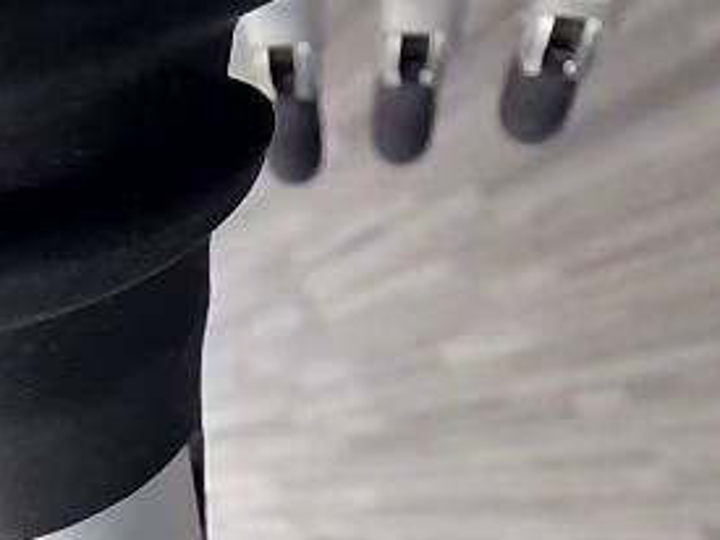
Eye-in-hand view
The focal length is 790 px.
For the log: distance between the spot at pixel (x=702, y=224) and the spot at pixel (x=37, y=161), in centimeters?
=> About 83.1 centimetres.
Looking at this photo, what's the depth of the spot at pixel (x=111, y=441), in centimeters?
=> About 8.4 centimetres.
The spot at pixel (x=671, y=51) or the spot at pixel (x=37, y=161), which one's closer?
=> The spot at pixel (x=37, y=161).
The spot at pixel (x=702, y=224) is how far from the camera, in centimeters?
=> About 80.4 centimetres.
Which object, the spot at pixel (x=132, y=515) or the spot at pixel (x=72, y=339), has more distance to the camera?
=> The spot at pixel (x=132, y=515).
